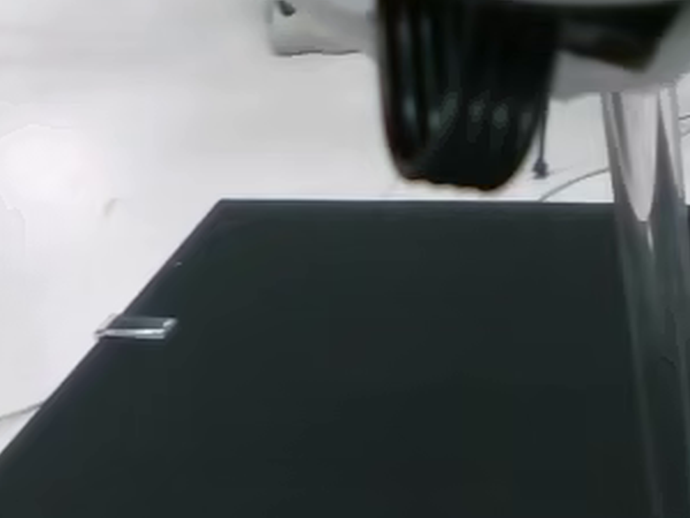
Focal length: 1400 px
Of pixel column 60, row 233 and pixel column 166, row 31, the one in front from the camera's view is pixel column 60, row 233.
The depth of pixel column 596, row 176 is 237 centimeters.
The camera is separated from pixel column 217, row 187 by 259 centimeters.
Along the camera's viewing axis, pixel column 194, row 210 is 254 centimeters out.
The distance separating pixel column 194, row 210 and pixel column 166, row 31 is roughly 90 centimeters.
